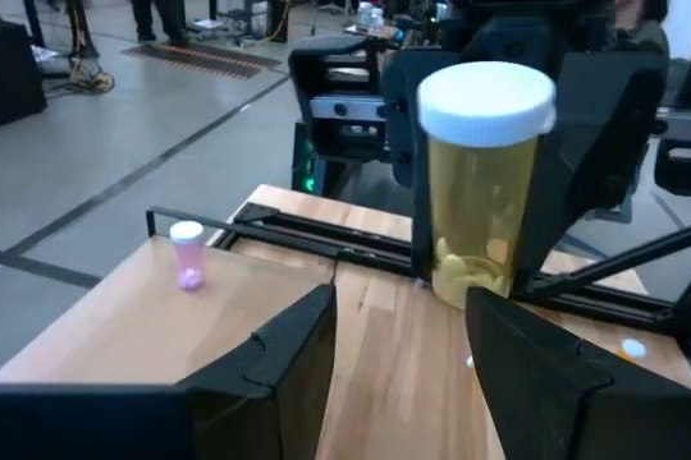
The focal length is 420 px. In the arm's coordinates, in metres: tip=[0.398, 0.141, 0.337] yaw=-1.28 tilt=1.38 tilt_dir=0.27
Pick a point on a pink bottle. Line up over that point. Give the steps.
Pink bottle: at (188, 253)
Where the gripper would land: below the picture
Error right in the picture: about -0.154 m
Error up in the picture: about 0.216 m
Picture right, in the arm's axes = (cos(yaw), sin(yaw)) = (cos(-1.28), sin(-1.28)) = (0.287, -0.958)
Picture up, in the arm's axes = (-sin(yaw), cos(yaw)) = (0.958, 0.287)
Move = error right * picture right + error up * picture up = -0.154 * (0.287, -0.958) + 0.216 * (0.958, 0.287) = (0.163, 0.210) m
Goal = tip + move = (0.398, 0.141) + (0.163, 0.210) = (0.561, 0.351) m
Length of the move = sqrt(0.163^2 + 0.210^2) = 0.266 m
Already lined up (within 0.02 m)? 0.266 >= 0.02, so no
